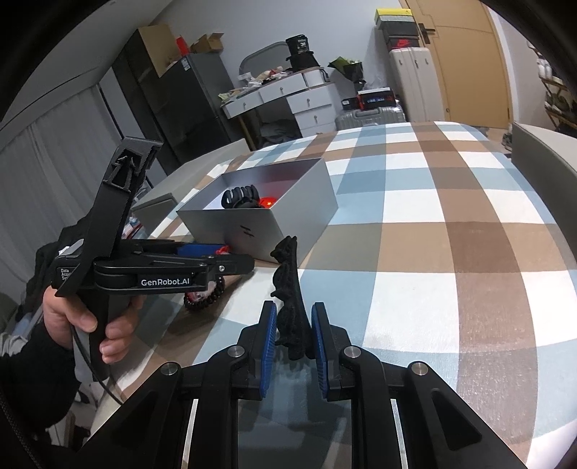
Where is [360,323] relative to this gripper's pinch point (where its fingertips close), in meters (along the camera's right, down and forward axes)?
(0.043, 0.012, 0.011)

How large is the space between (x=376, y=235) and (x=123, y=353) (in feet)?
0.85

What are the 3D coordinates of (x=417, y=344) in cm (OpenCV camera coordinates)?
(7.5, 5.7, 11.2)

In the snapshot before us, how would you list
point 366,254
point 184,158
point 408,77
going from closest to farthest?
point 366,254 < point 408,77 < point 184,158

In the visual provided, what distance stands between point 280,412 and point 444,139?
0.46m

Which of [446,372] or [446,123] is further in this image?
[446,123]

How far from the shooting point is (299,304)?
0.12 m

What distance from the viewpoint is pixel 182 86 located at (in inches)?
58.92

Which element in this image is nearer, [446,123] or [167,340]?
[167,340]

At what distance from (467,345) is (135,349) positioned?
12.24 inches

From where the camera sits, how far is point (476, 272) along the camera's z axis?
4.95 inches

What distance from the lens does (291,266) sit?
14.4cm

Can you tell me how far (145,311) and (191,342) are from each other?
12.0cm

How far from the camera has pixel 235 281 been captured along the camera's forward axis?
218 millimetres

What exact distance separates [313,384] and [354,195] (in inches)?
8.40

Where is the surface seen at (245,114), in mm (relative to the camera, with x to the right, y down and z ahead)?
(-493, -1343, 1867)

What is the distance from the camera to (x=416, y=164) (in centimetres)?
26.9

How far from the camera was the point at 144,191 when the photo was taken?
1509 millimetres

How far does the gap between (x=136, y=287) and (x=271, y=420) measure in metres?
0.12

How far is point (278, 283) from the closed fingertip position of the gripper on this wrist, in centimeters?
2.0

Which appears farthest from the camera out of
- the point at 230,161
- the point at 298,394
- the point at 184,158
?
the point at 184,158

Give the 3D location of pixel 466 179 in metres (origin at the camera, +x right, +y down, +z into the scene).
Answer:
(0.214, -0.088, 0.206)

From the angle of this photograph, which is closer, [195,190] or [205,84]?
[195,190]

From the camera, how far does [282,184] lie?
26.9 centimetres

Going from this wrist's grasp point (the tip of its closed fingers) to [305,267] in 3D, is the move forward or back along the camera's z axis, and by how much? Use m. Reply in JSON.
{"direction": "forward", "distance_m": 0.069}

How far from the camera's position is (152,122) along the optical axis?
1948 mm

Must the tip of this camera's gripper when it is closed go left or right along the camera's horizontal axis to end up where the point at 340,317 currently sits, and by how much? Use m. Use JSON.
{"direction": "right", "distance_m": 0.031}
